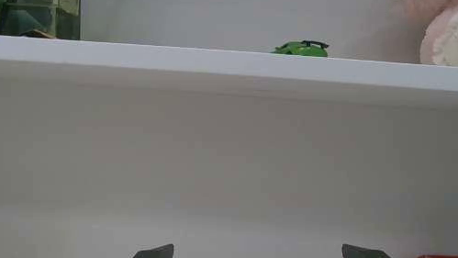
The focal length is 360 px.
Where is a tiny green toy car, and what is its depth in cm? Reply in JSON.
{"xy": [305, 48], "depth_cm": 32.5}
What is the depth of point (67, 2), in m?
0.390
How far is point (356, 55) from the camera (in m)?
0.504
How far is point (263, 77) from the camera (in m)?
0.281
